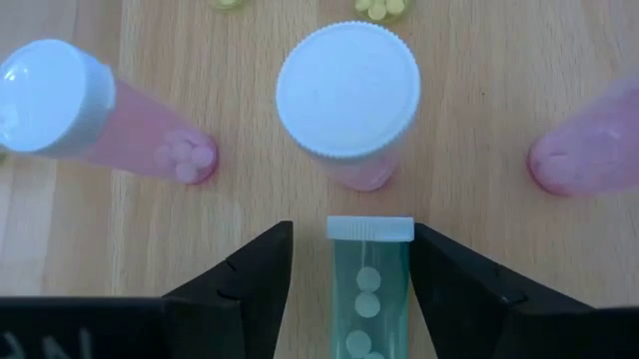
1. If a waterline drawn on the image rose steadily from its bottom edge, which of the greenish bottle @ (368,289) or the pink bottle @ (348,100) would it reach first?
the greenish bottle
2. If pixel rows were numbered from the bottom of the photo upward, which of the greenish bottle @ (368,289) or the pink bottle @ (348,100) would sit on a lower-numbered row?
the greenish bottle
